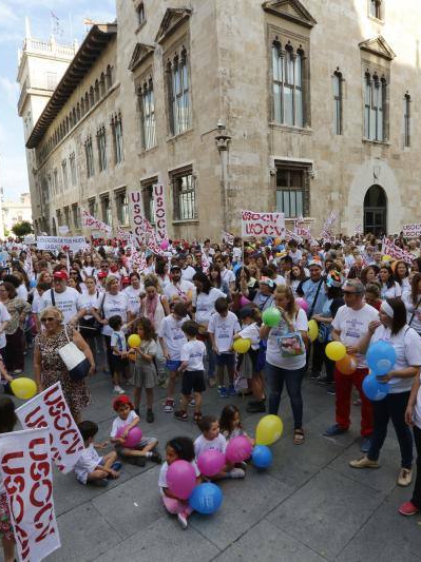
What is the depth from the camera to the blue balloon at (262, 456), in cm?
412.5
